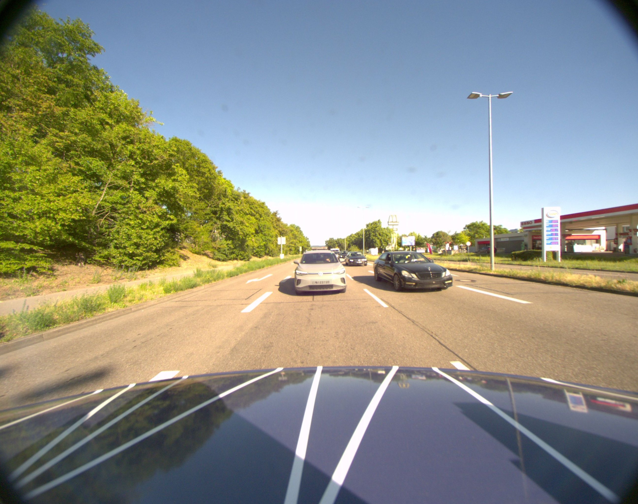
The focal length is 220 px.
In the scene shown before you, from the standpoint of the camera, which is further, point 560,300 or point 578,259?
point 578,259

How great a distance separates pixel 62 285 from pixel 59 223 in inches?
97.2

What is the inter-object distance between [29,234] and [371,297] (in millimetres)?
13113

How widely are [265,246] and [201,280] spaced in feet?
96.6

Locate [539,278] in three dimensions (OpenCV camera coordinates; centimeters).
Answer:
(939, 102, 960)

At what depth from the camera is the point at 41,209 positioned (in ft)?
27.6

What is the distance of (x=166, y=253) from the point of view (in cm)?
1607

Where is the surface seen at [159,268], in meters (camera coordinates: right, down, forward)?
(-10.78, 0.92, 15.05)

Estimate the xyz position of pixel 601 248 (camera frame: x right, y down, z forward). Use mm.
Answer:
(54778, -1235, 43679)

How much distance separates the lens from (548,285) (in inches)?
354

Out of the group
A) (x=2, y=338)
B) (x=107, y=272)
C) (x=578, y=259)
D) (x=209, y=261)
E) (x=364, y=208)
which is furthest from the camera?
(x=364, y=208)

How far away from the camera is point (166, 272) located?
14780 mm

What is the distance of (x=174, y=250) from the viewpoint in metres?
16.7

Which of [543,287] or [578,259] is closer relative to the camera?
[543,287]

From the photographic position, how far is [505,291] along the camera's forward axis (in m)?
8.49

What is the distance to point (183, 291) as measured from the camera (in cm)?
906

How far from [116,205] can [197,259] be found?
9.67 metres

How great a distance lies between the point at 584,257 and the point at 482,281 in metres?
28.3

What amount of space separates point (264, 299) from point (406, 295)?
523 centimetres

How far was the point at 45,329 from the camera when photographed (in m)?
4.58

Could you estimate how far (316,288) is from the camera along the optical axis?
25.1 feet

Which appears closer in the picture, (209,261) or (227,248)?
(209,261)

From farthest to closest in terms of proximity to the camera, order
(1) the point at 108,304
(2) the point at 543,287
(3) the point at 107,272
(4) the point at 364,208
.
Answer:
(4) the point at 364,208, (3) the point at 107,272, (2) the point at 543,287, (1) the point at 108,304
